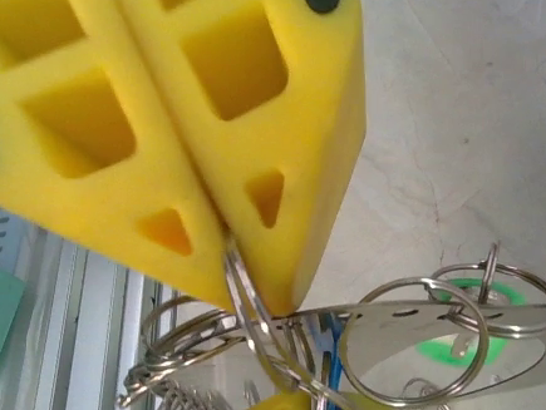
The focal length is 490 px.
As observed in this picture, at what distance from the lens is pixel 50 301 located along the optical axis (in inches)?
11.98

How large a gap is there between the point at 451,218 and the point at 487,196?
0.02 meters

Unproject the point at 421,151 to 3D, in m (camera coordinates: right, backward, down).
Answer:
(0.088, -0.288, -0.032)

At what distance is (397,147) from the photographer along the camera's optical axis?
293 mm

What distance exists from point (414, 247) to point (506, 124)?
95 mm

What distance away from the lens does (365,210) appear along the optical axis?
0.914ft

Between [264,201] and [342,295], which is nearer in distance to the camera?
[264,201]

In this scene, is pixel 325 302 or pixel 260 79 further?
pixel 325 302

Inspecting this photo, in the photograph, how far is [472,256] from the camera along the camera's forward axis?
0.817 feet

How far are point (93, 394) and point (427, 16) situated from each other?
315 millimetres

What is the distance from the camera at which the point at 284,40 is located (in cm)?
5.5

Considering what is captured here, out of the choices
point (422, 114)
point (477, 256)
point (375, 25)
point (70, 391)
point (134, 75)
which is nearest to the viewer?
point (134, 75)

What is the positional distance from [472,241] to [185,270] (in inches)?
8.87

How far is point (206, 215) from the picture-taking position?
59 mm

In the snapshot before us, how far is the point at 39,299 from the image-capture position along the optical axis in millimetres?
305

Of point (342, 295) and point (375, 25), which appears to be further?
point (375, 25)

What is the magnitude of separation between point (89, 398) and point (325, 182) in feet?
0.84

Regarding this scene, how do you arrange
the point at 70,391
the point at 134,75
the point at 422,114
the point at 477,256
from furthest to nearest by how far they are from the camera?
the point at 422,114, the point at 70,391, the point at 477,256, the point at 134,75

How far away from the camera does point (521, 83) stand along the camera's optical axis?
0.957ft

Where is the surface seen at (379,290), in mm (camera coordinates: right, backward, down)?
(53, -240, 43)

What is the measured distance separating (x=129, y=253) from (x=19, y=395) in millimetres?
271

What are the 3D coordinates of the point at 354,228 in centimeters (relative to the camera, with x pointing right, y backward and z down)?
(4.6, -27.5, 1.4)

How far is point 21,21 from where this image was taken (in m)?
0.06
